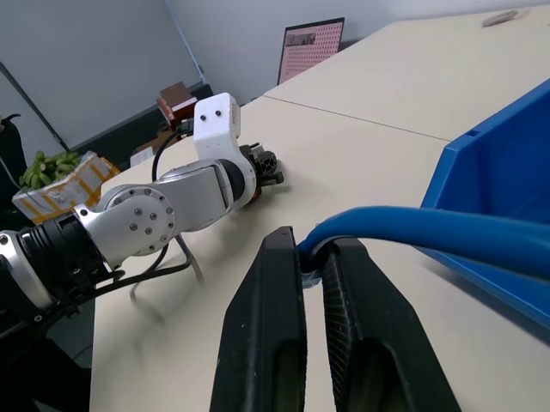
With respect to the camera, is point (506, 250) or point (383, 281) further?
point (383, 281)

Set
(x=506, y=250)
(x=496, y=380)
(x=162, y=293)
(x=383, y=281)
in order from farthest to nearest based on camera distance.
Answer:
(x=162, y=293), (x=496, y=380), (x=383, y=281), (x=506, y=250)

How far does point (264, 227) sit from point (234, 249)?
0.124 feet

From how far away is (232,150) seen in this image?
1.127 ft

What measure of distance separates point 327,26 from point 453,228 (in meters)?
1.082

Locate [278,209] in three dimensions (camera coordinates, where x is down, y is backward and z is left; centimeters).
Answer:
(0.2, -36.1, -0.7)

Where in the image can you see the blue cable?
(430, 228)

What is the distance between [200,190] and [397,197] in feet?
0.573

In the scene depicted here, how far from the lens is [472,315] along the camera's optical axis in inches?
7.71

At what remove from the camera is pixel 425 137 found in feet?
1.198

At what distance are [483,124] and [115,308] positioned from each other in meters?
0.346

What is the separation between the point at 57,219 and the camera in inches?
9.75

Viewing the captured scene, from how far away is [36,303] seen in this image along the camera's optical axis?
8.97 inches

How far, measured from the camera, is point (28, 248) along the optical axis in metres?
0.229

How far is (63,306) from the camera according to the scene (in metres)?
0.241

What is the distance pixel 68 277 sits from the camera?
23.9 centimetres

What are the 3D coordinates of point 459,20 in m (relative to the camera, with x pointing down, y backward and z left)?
(-0.360, -0.640, -0.356)

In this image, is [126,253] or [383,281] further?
[126,253]
